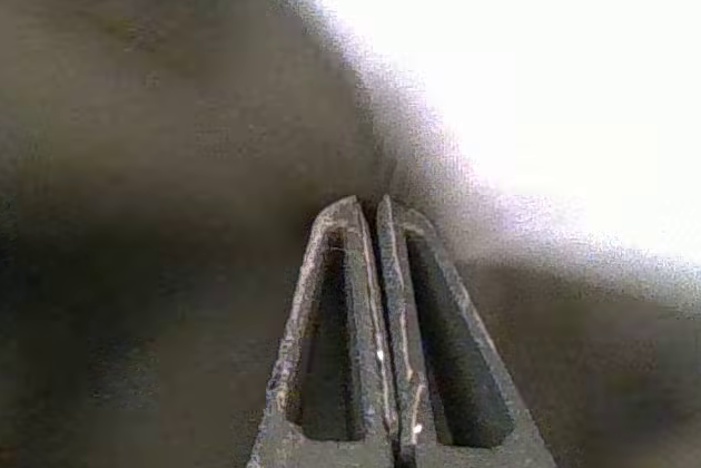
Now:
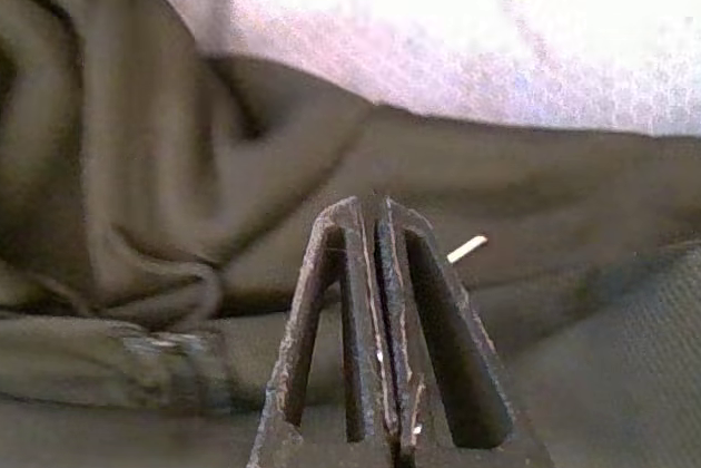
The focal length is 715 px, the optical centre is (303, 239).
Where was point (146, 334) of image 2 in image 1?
out of view
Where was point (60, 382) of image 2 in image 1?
out of view
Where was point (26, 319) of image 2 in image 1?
out of view
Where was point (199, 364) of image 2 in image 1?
out of view
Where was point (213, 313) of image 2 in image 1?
out of view
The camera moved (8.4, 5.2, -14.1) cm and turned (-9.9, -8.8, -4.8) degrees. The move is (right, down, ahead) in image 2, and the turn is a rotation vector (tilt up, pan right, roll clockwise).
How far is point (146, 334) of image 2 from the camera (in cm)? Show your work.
In image 1: out of view, so can't triangulate
Depth by eye ≈ 25.6 cm
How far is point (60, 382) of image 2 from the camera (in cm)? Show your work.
In image 1: out of view, so can't triangulate
Depth by eye ≈ 27.6 cm
